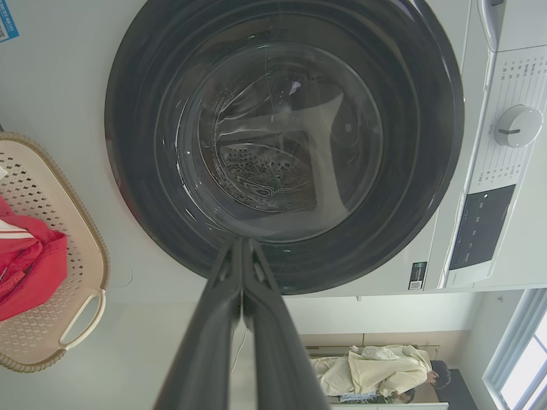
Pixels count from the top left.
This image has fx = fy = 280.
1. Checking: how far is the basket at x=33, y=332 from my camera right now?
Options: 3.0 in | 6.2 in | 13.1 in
13.1 in
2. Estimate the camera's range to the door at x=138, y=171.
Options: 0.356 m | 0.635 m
0.356 m
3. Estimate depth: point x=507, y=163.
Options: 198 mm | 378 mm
378 mm
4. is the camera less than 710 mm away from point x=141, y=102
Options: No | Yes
Yes
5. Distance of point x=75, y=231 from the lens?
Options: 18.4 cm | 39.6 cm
39.6 cm
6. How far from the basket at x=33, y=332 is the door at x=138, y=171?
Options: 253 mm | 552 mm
253 mm
